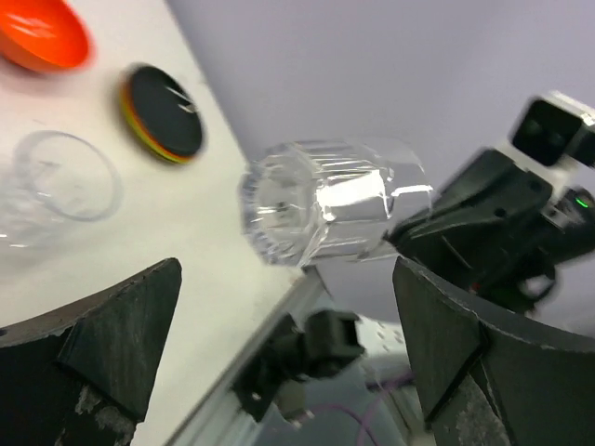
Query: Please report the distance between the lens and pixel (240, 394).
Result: 0.482 metres.
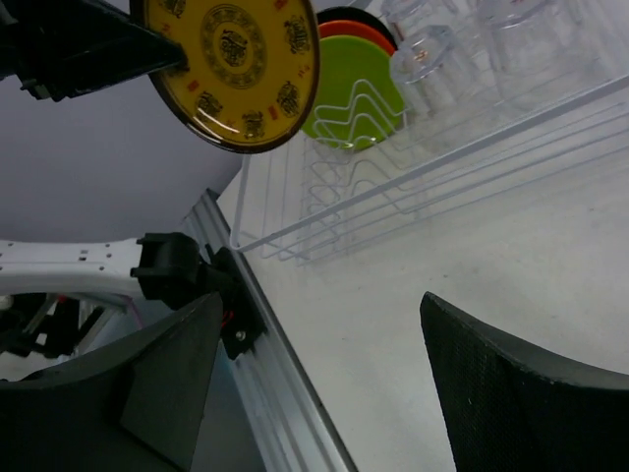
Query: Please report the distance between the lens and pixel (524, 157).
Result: 0.373 metres.
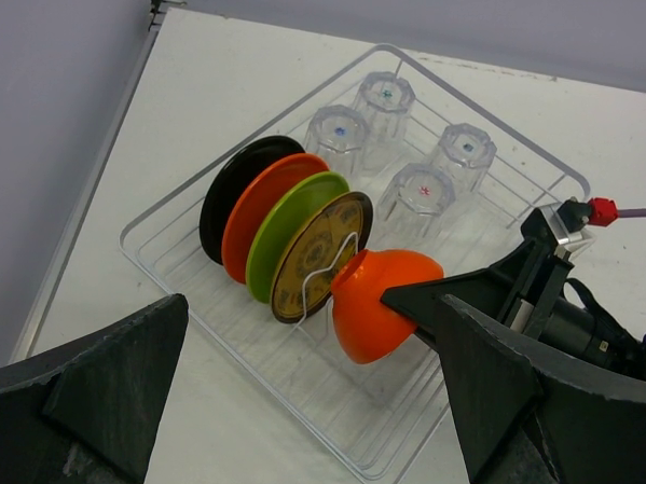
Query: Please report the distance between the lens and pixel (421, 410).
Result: 0.436 metres.
